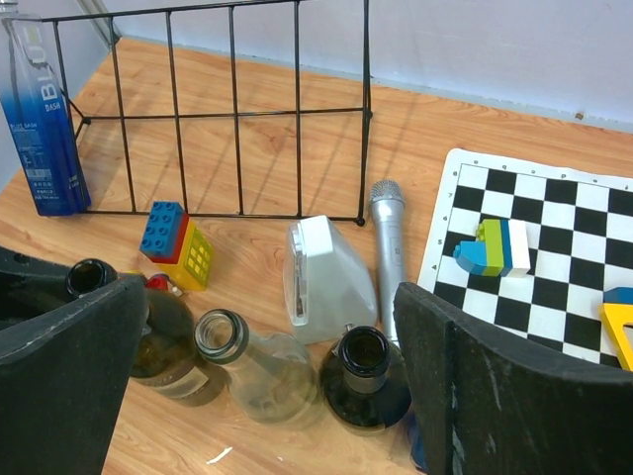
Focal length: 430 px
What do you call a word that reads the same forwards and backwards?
A palindrome
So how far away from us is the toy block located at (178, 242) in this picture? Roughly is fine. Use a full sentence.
Relative to the camera, the toy block located at (178, 242) sits at a depth of 19 inches.
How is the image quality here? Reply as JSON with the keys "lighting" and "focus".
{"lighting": "bright and even", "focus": "mostly sharp"}
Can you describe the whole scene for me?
Several glass bottles stand near dark gripper fingers at the bottom of the view, with a white plastic object and a silver microphone just behind them. Colourful toy blocks sit to the left and on a black-and-white checkered mat to the right. A black wire rack and a blue bottle are toward the back left, near a pale wall.
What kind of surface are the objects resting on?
They are resting on a light brown surface with a wood-grain look.
